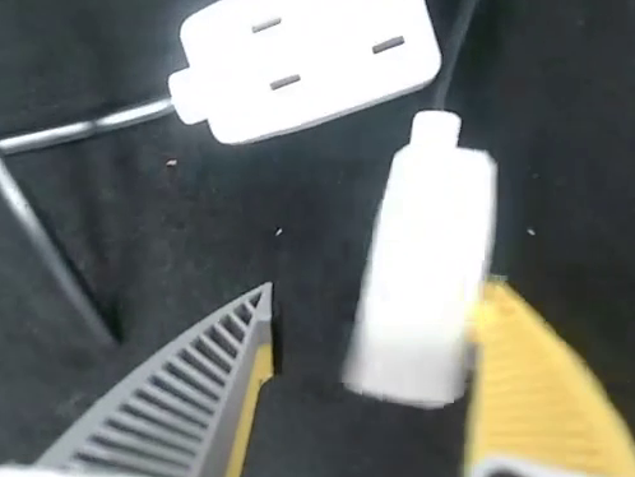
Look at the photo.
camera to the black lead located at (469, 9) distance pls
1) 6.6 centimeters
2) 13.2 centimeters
2
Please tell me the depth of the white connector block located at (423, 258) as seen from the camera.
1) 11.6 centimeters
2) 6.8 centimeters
1
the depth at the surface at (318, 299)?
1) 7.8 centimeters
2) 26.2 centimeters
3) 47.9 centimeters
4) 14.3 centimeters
4
